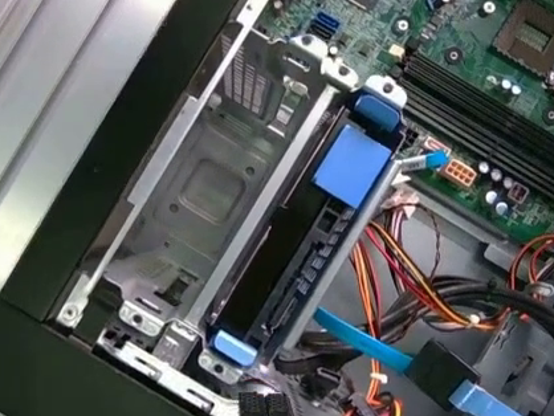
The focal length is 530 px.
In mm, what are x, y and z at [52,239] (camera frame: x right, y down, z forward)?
(-79, 11, 177)

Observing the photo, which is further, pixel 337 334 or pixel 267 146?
pixel 267 146

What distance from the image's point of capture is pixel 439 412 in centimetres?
36.2

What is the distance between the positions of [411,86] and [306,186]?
17.1 centimetres

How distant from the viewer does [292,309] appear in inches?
8.17

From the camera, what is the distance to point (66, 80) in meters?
0.351

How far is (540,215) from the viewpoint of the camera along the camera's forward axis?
0.355 m

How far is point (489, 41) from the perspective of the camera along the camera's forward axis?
356 mm

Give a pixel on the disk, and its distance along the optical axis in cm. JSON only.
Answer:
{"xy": [318, 253], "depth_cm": 20.9}

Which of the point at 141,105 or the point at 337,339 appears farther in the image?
the point at 337,339

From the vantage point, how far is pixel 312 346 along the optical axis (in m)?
0.287

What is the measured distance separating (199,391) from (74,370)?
4.5cm

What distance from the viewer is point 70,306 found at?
0.602 ft

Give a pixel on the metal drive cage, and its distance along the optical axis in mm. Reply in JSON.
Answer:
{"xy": [207, 172], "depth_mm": 352}

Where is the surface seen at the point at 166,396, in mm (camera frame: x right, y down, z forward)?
(-40, 68, 185)

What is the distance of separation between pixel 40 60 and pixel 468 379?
0.331m

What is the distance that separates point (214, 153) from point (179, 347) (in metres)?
0.181

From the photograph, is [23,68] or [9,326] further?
[23,68]

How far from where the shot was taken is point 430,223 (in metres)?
0.359
